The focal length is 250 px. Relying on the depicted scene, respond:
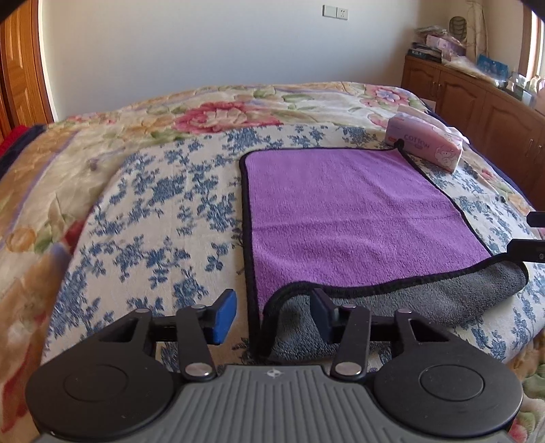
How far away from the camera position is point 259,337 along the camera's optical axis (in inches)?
5.80

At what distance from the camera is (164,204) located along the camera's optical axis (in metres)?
0.283

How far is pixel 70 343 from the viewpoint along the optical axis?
0.147 meters

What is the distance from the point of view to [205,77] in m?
1.277

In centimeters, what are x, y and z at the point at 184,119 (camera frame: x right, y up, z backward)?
(-23.0, 29.7, -56.9)

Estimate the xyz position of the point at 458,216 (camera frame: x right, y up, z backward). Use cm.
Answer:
(24.3, 2.6, -27.0)

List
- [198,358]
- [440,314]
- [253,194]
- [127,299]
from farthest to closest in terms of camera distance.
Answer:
[253,194]
[127,299]
[440,314]
[198,358]

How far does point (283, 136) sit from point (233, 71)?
1.212 metres

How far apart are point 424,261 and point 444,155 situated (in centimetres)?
28.2

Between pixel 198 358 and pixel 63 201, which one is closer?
pixel 198 358

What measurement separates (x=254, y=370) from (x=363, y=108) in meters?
0.794

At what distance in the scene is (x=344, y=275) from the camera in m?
0.207

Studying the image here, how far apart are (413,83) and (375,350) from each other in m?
1.888

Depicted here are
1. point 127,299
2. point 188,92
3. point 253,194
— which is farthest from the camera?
point 188,92

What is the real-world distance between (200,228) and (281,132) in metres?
0.282

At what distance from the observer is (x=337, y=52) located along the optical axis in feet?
4.228

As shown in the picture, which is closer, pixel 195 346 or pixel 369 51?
pixel 195 346

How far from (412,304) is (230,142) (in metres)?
0.373

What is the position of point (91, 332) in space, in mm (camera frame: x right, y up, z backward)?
(-151, -79, -158)

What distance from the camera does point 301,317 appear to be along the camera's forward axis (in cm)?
15.5

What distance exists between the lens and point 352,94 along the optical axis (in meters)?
0.756

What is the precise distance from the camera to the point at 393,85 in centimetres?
147.8

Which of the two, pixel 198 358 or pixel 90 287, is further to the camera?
pixel 90 287
